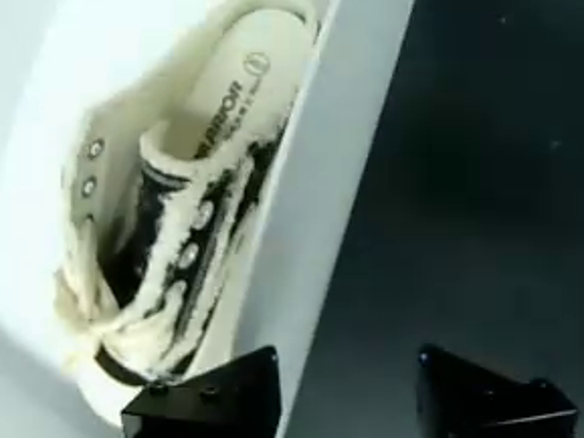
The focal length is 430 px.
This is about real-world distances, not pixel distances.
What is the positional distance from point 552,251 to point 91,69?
327mm

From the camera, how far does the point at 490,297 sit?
8.36 inches

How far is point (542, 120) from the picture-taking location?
20.8 centimetres

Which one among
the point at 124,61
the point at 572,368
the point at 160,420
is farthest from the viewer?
the point at 124,61

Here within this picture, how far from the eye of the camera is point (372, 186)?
23.0 centimetres

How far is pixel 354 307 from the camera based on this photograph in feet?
0.756

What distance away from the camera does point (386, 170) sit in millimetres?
228

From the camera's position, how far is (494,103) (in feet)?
0.705

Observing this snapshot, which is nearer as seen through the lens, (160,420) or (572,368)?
(160,420)

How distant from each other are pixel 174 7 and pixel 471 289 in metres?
0.256

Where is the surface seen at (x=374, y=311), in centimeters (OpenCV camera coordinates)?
(4.5, 5.1, 22.8)

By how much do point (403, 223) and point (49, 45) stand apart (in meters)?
0.303

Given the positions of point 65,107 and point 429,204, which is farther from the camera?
point 65,107

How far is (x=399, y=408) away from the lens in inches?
8.75

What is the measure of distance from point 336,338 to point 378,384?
36 millimetres

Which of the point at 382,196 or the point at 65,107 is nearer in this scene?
the point at 382,196

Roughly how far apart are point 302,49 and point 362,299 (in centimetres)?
13.6

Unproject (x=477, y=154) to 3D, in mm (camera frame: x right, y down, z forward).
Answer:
(101, -36, 217)

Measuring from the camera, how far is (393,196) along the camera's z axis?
0.227 meters

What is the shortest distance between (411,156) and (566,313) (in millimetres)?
128

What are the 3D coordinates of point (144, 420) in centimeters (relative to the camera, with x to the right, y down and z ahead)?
(-3.2, 4.1, 7.7)

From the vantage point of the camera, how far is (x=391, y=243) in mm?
227

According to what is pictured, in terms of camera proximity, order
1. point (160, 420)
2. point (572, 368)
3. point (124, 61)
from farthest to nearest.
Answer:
1. point (124, 61)
2. point (572, 368)
3. point (160, 420)
